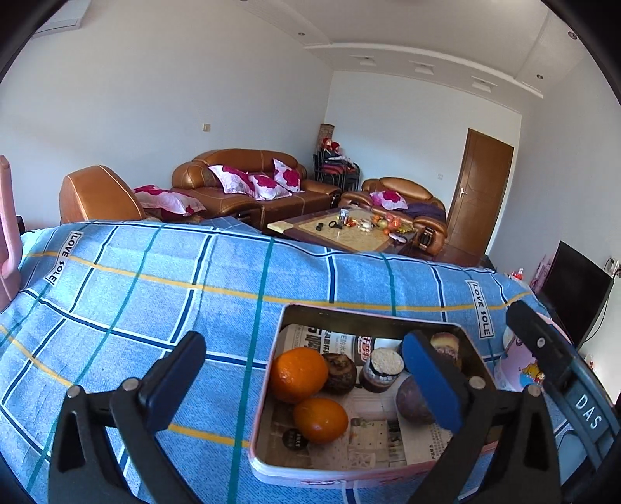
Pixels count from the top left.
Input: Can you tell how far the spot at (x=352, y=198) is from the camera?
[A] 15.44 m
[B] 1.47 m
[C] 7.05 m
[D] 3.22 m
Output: D
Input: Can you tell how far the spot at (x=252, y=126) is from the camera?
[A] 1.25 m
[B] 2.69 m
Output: B
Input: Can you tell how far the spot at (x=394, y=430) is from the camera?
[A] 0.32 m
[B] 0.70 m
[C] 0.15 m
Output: C
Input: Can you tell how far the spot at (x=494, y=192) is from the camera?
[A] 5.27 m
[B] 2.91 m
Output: B
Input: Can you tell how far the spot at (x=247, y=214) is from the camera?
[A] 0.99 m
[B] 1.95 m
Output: B
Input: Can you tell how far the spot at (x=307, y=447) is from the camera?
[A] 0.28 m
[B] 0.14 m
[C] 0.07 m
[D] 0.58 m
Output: B
